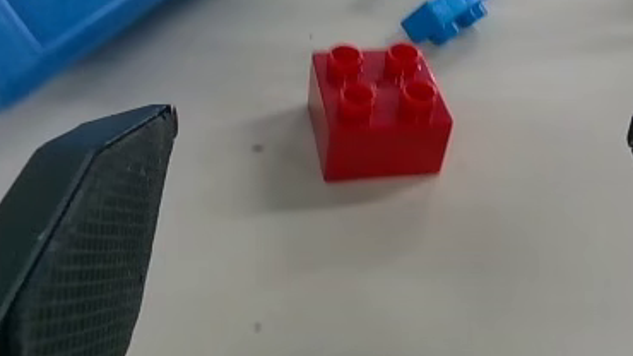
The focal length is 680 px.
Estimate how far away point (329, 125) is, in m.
0.17
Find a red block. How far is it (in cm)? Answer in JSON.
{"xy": [382, 122], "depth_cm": 16.8}
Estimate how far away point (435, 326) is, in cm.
14.5
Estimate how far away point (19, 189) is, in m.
0.07
